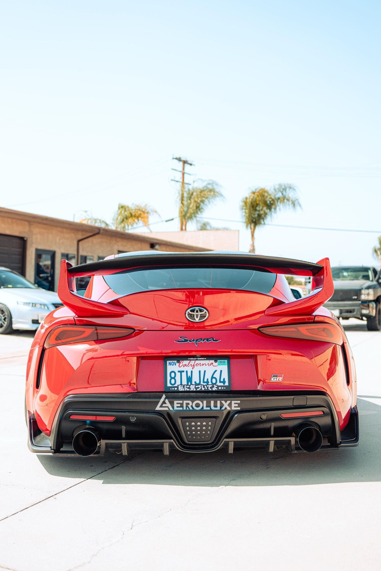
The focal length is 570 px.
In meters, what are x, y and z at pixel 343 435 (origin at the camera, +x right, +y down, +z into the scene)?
(0.93, 0.91, 3.42)

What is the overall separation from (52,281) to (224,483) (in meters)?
19.4

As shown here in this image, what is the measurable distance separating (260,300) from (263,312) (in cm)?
8

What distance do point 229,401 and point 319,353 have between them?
603 millimetres

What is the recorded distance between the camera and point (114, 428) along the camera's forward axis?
10.4 ft

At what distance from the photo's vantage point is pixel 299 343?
10.7 ft

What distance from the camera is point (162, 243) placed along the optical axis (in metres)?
28.7

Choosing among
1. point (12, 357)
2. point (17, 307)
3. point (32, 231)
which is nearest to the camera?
point (12, 357)

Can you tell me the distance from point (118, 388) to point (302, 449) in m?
1.13

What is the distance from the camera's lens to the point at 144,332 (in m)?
3.18

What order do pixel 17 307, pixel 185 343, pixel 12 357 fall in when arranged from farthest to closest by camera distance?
pixel 17 307 → pixel 12 357 → pixel 185 343

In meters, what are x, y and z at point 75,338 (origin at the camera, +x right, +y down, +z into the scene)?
(-0.67, 0.31, 3.27)

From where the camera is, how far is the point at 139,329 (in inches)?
126

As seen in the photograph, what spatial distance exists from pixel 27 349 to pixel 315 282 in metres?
7.63

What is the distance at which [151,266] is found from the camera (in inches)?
138

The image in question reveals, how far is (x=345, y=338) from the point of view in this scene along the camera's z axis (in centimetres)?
355

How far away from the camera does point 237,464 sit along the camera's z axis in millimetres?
3693

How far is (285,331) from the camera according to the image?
10.6 feet

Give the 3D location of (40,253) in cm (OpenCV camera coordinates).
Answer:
(-557, -120, 2105)

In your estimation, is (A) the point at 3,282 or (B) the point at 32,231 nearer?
(A) the point at 3,282

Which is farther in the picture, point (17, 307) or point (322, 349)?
point (17, 307)

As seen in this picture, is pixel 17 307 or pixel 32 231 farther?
pixel 32 231

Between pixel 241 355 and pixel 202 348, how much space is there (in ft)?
0.74
